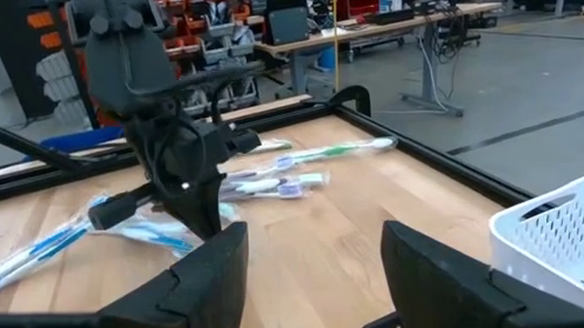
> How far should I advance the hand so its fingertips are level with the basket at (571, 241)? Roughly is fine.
Approximately 0.18 m
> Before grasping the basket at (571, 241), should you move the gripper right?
Yes
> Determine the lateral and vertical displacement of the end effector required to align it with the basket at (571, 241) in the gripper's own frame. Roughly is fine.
0.24 m right and 0.11 m down
